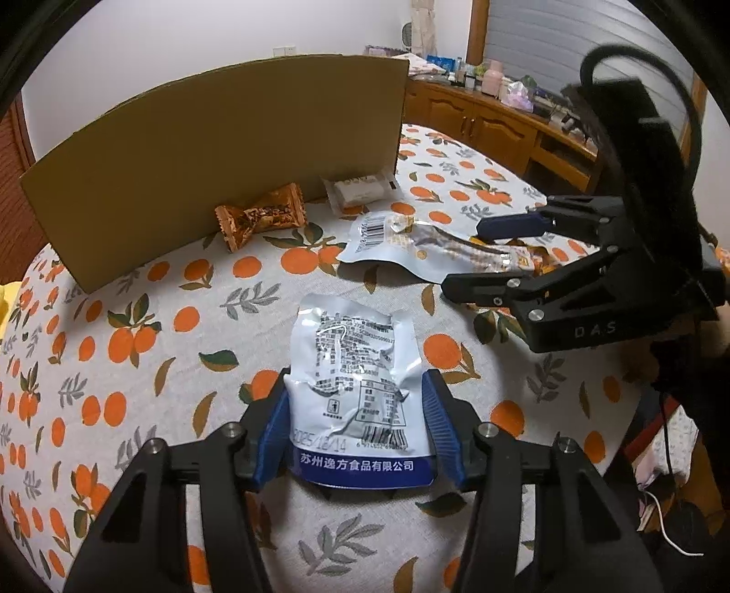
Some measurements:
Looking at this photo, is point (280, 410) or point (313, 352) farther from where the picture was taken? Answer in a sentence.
Of point (280, 410) and point (313, 352), the more distant from the viewpoint is point (313, 352).
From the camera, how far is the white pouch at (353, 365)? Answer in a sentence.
The camera is separated from the white pouch at (353, 365) by 107 millimeters.
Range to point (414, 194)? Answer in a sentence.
The z-distance from the camera to point (414, 194) is 243 millimeters.
